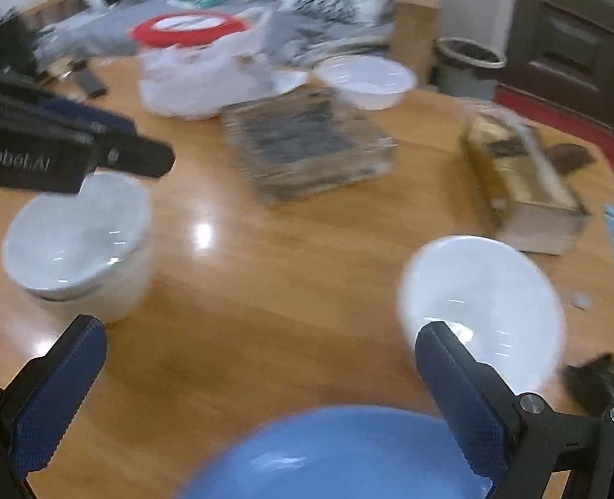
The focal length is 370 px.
Along the camera's viewing axis, the blue plate located at (338, 498) is 18.3 cm out.
Comparing how far point (344, 378) and point (85, 322) are from the camera, the farther is point (344, 378).
The Euclidean distance from point (469, 283) to the blue plate located at (338, 498) measures 17.5 cm.
